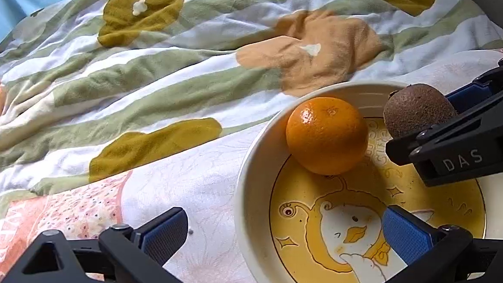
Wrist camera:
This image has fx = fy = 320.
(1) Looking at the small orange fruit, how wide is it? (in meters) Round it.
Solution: To fit around the small orange fruit, the fingers should spread 0.06 m.
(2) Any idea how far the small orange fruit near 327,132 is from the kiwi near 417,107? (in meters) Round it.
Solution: From the small orange fruit near 327,132 to the kiwi near 417,107 it is 0.06 m.
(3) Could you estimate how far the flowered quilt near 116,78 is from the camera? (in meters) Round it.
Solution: From where the picture was taken, the flowered quilt is about 0.61 m away.
